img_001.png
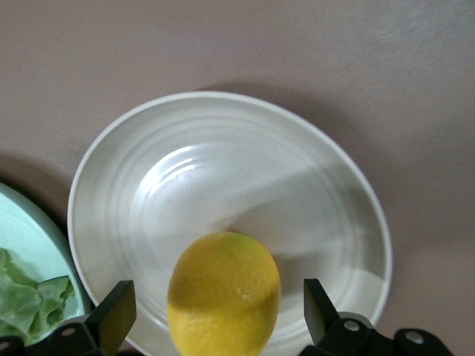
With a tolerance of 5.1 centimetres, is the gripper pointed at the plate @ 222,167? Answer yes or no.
no
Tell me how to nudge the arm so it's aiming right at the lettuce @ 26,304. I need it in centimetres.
left: 16.1 centimetres, then down: 4.9 centimetres
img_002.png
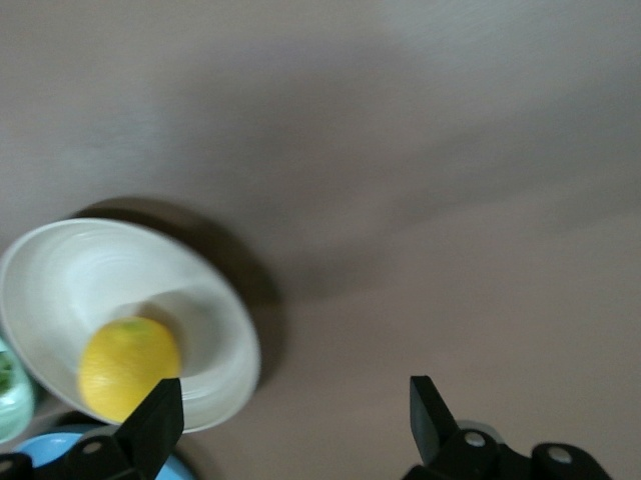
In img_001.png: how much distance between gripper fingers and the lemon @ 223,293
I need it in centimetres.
2.6 centimetres
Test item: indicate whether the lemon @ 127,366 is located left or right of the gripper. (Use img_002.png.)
left
